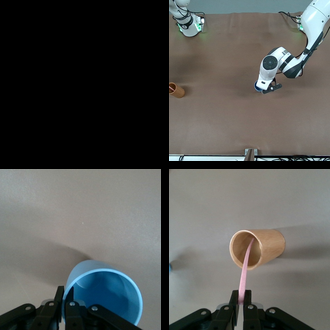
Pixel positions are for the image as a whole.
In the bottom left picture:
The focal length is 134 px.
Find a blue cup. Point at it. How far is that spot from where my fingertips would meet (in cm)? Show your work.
Where the fingertips would meet: pixel (65, 299), depth ≈ 16.4 cm
Blue cup: pixel (103, 297), depth ≈ 19.8 cm
Ahead = object depth − fingertip depth = 19.8 − 16.4 = 3.4 cm
Right of the fingertips ≈ 5.5 cm
Down from the fingertips ≈ 1.0 cm
Distance = √(ahead² + right² + down²) = √(3.4² + 5.5² + 1.0²) = 6.5 cm
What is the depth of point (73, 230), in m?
0.22
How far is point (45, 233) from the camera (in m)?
0.22
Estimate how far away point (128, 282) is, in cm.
14.1
